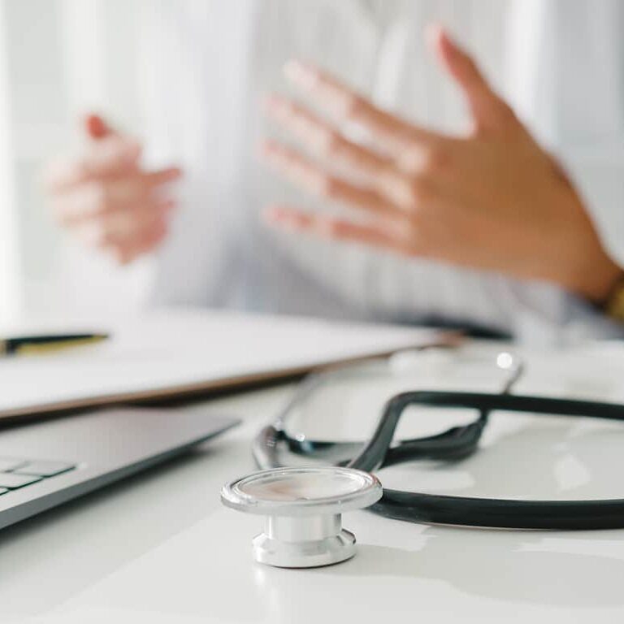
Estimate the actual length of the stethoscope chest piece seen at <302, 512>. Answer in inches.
1.8 in
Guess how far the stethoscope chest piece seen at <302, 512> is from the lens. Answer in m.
0.366 m
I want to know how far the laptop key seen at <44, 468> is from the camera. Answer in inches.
16.0 in
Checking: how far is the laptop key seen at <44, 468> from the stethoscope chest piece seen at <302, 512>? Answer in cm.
9.3 cm
